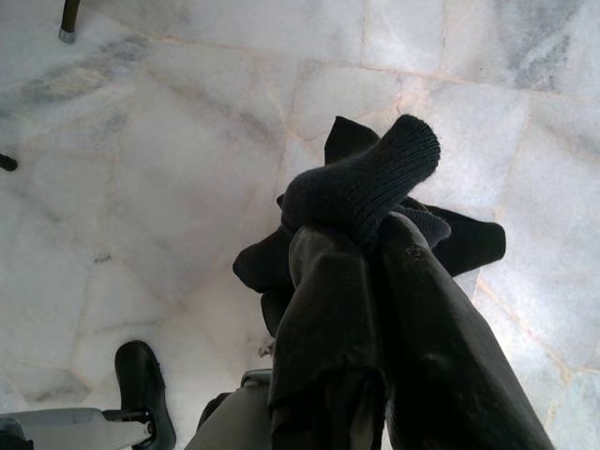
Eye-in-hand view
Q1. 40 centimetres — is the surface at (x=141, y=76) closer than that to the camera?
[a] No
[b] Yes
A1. a

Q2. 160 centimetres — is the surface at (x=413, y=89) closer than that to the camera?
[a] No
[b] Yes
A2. b

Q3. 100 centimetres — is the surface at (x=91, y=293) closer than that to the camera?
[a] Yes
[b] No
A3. a

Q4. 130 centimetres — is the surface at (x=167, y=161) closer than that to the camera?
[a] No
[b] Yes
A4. b

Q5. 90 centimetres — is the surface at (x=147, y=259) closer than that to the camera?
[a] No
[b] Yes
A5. b

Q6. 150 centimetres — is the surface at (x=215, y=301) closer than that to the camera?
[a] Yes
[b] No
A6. a

